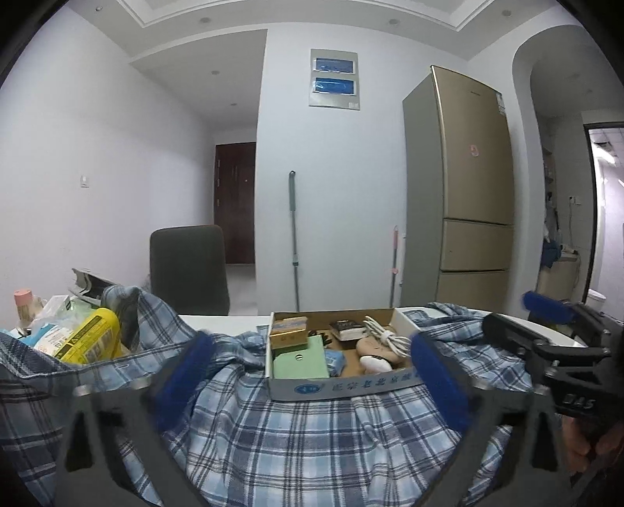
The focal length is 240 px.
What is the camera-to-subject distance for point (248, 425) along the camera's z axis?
0.216 metres

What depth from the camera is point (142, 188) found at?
6.066 feet

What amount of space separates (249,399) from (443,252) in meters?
1.048

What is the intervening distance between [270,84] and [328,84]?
37.6 cm

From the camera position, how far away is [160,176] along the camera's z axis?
2.152 metres

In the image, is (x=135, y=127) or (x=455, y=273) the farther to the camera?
(x=135, y=127)

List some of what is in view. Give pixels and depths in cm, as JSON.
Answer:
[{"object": "fridge", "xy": [468, 203], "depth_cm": 94.9}, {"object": "plaid shirt", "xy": [312, 436], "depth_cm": 20.7}, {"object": "cardboard box", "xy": [335, 383], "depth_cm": 25.7}]

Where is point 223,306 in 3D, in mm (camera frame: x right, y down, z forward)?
(-463, 226, 1185)

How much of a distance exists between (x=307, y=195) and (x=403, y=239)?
679 millimetres

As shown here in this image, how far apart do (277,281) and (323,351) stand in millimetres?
1214

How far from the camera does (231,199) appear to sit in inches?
153.38

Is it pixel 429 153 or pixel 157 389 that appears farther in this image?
pixel 429 153

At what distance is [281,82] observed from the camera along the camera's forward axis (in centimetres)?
123.9

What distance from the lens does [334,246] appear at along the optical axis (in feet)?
4.858

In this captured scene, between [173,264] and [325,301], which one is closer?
[173,264]

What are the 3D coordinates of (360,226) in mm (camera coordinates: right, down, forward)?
(302, -229, 1462)

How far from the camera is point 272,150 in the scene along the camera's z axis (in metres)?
1.346

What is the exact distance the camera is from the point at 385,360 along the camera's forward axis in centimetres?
29.8
